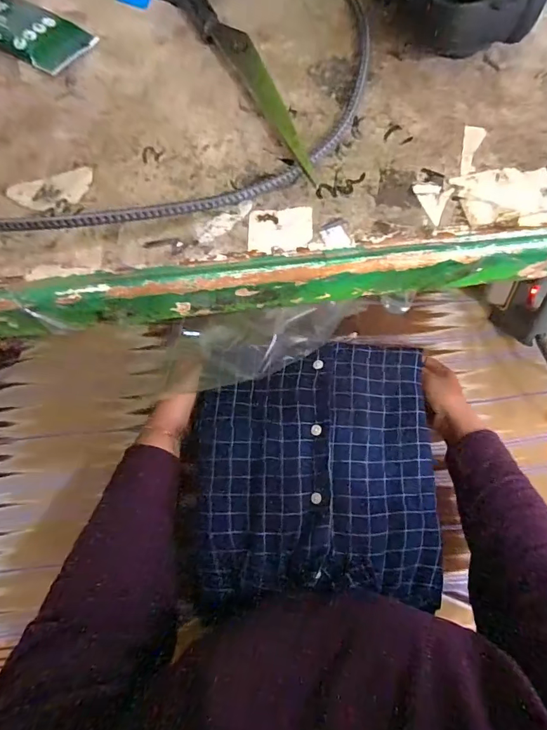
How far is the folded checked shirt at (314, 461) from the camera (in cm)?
45.9
